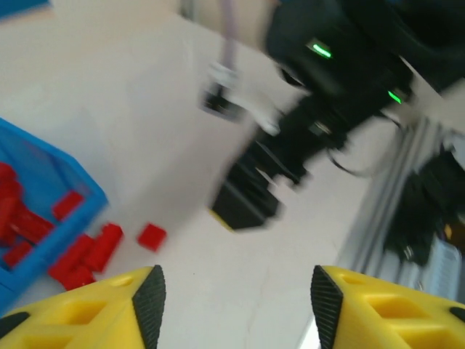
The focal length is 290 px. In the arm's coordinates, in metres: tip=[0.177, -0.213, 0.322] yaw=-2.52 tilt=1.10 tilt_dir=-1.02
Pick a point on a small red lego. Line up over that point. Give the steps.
Small red lego: pixel (152, 236)
Going straight down, the gripper lands: below the image
Gap right in the image ≈ -0.087 m
Gap up in the image ≈ 0.151 m
Image right, in the arm's axes = (cos(yaw), sin(yaw)) = (cos(-2.52), sin(-2.52)) = (-0.813, -0.582)
Image up, in the arm's axes = (-sin(yaw), cos(yaw)) = (0.582, -0.813)
Move = gap right * image right + gap up * image up = -0.087 * (-0.813, -0.582) + 0.151 * (0.582, -0.813) = (0.159, -0.072) m
Goal = tip + move = (0.177, -0.213) + (0.159, -0.072) = (0.336, -0.285) m
Length of the move = sqrt(0.159^2 + (-0.072)^2) = 0.175 m
Already lined up (within 0.02 m)? 0.175 >= 0.02, so no
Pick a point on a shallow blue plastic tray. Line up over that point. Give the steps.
Shallow blue plastic tray: pixel (47, 171)
Going straight down, the gripper lands: below the image
Gap right in the image ≈ -0.252 m
Gap up in the image ≈ 0.234 m
Image right, in the arm's axes = (cos(yaw), sin(yaw)) = (cos(-2.52), sin(-2.52)) = (-0.813, -0.582)
Image up, in the arm's axes = (-sin(yaw), cos(yaw)) = (0.582, -0.813)
Move = gap right * image right + gap up * image up = -0.252 * (-0.813, -0.582) + 0.234 * (0.582, -0.813) = (0.341, -0.044) m
Goal = tip + move = (0.177, -0.213) + (0.341, -0.044) = (0.518, -0.257) m
Length of the move = sqrt(0.341^2 + (-0.044)^2) = 0.344 m
Already lined up (within 0.02 m)? 0.344 >= 0.02, so no
